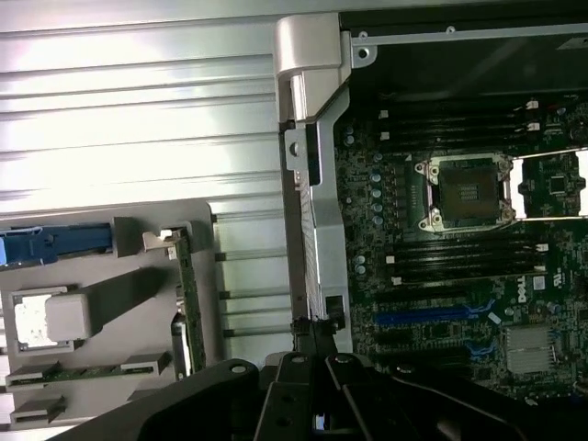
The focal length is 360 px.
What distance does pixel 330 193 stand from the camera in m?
0.22

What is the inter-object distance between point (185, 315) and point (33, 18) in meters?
0.34

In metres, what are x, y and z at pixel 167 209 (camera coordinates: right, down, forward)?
(-0.127, -0.015, 0.366)

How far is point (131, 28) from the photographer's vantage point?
360 mm

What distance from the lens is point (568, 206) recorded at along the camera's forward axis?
0.36m

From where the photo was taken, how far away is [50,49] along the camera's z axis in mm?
361

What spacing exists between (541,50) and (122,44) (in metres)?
0.37

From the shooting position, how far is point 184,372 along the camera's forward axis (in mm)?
291

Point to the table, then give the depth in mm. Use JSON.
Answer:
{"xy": [138, 110], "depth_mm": 363}

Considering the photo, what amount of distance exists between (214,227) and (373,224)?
0.523ft

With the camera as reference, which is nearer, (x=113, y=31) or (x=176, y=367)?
(x=176, y=367)

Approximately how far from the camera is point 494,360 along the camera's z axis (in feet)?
1.18

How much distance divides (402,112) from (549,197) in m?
0.17

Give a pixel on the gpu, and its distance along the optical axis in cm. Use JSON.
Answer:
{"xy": [188, 295], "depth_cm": 30.0}

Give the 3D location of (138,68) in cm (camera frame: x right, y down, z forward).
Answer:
(-15.6, -15.8, 36.2)

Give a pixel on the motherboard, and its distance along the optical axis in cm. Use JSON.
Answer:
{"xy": [442, 275], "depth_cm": 35.3}

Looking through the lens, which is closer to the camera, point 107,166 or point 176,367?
point 176,367

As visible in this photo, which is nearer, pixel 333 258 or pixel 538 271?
pixel 333 258

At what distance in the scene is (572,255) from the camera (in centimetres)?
35.9

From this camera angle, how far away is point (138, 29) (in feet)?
1.18
